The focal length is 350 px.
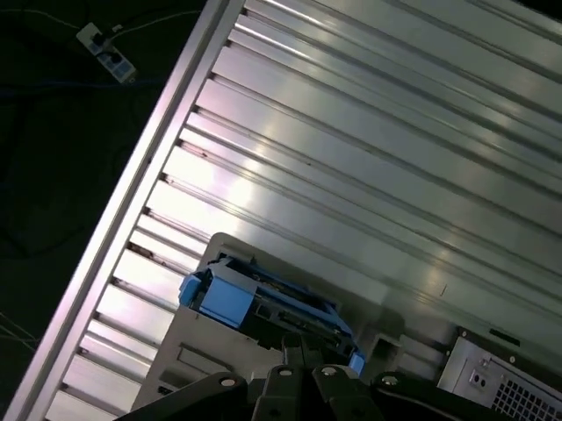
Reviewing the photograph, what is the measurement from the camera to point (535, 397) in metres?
0.261

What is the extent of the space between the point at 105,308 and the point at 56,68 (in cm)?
116.5

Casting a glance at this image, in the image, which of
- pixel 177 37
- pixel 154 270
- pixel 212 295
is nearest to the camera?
pixel 212 295

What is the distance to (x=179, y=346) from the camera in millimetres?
342

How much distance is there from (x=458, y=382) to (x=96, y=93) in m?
1.307

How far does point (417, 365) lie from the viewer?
362 millimetres

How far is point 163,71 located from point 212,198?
1.014 metres

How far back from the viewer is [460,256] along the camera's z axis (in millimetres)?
367

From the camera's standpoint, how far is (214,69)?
0.371 metres

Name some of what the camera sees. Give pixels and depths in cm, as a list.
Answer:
- disk (262,303): 20.8 cm

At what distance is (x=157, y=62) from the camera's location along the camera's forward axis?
47.20 inches

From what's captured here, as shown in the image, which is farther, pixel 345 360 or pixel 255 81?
pixel 255 81

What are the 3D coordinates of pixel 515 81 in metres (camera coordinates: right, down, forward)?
(0.259, -0.146, 0.376)

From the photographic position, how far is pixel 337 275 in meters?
0.364

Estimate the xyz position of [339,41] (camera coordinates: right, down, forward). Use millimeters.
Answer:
(66, -188, 376)

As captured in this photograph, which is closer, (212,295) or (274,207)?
(212,295)

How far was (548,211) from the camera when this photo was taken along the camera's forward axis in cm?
37.1

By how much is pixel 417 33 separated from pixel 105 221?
15.36 inches
